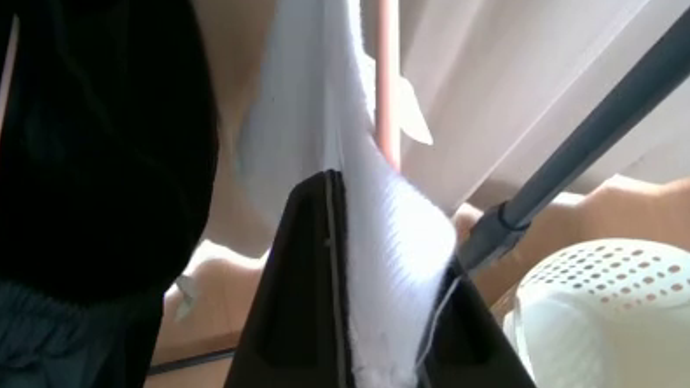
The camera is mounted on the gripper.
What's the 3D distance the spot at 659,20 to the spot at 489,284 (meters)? Just about 0.722 meters.
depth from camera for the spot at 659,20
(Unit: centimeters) The depth is 62.1 centimeters.
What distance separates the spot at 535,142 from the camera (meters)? The camera is 0.864 meters from the spot at 535,142.
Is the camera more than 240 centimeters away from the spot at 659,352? no
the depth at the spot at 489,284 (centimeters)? Approximately 123.6 centimeters.
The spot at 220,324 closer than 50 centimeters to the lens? no
